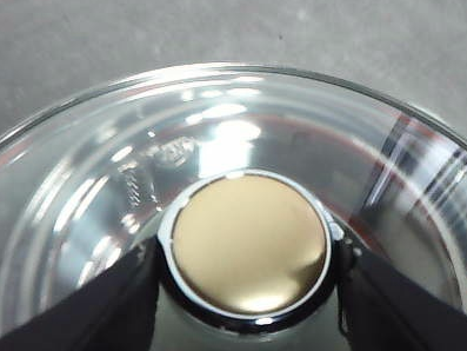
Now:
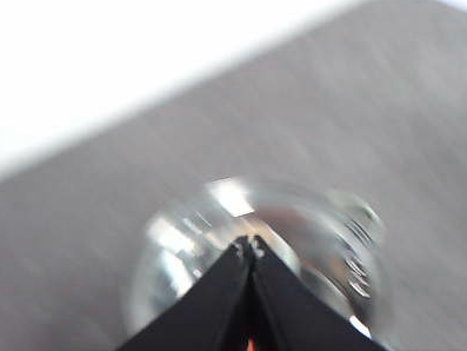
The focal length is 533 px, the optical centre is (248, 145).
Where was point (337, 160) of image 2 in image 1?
[342, 20]
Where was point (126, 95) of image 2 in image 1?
out of view
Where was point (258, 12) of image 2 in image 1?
out of view
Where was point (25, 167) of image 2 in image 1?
out of view
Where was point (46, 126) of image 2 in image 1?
out of view
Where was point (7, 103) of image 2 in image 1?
out of view
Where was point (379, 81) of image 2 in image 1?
out of view
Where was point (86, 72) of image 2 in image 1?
out of view
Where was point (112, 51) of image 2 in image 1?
out of view
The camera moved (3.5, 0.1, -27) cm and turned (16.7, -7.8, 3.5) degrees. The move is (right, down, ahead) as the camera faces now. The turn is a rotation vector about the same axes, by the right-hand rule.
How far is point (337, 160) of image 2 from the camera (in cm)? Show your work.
Match in image 1: (342, 20)
Lens distortion: small
With the camera's turn undone = (342, 20) rotated by (-16.7, 7.8, -3.5) degrees = (413, 169)
Disparity in x = 413 - 337 = 76 px
Pixels from centre = 413 - 248 = 165 px
Depth = (focal length · move right - pixels from centre · move ahead) / disparity = (533 · 3.5 - 165 · (-27)) / 76 = (1865.5 - (-4455)) / 76 = 6320.5 / 76 = 83.2 cm
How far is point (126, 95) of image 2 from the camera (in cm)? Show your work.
Match in image 1: out of view, so can't triangulate
Depth ≈ 92.0 cm
